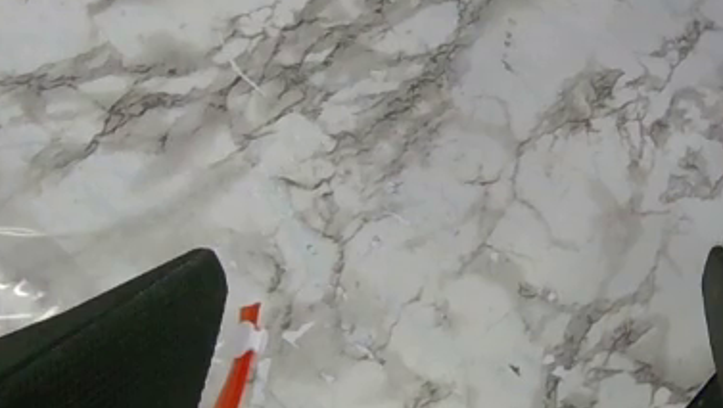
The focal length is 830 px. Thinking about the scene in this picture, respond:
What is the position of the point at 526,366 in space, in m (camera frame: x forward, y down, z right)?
(0.466, 0.092, 0.094)

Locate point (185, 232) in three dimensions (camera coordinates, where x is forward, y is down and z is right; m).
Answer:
(0.401, 0.013, -0.079)

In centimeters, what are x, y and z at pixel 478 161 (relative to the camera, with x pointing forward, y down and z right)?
(49.4, -2.5, 7.1)

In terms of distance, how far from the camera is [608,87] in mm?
572

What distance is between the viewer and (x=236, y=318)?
0.40m

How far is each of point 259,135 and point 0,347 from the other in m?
0.33

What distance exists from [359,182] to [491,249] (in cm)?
8.9

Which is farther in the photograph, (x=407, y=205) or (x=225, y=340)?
(x=407, y=205)

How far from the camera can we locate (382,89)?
1.572 ft

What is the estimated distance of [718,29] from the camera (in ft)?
2.17

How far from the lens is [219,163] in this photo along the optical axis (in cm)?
42.0

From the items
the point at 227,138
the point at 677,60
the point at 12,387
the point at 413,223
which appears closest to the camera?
the point at 12,387

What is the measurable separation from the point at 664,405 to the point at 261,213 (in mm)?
278

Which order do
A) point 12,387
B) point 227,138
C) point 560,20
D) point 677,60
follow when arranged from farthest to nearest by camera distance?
point 677,60, point 560,20, point 227,138, point 12,387

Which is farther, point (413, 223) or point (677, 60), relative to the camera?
point (677, 60)

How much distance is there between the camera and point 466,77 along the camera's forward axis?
511 mm

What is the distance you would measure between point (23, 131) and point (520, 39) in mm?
308

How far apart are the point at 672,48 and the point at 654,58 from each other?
28 mm

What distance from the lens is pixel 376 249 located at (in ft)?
1.46

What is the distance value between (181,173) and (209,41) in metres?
0.07

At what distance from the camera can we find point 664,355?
0.52m

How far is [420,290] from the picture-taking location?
449mm

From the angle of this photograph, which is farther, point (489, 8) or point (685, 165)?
point (685, 165)
